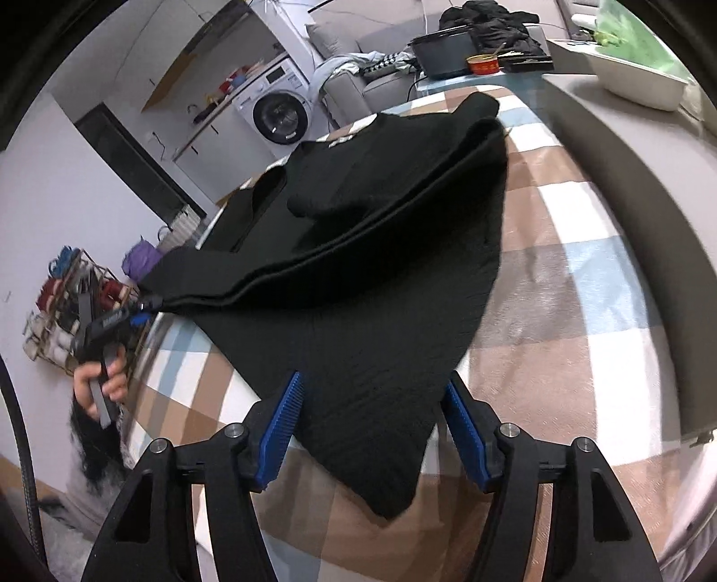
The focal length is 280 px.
Estimate how far from the lens the checked cloth seen at (583, 269) is.
Answer: 11.9 cm
Work out how far point (349, 78) is from the camera's viewpoint.
Answer: 133.9 cm
For this image, determine the depth of point (305, 516).
Answer: 12.9 cm
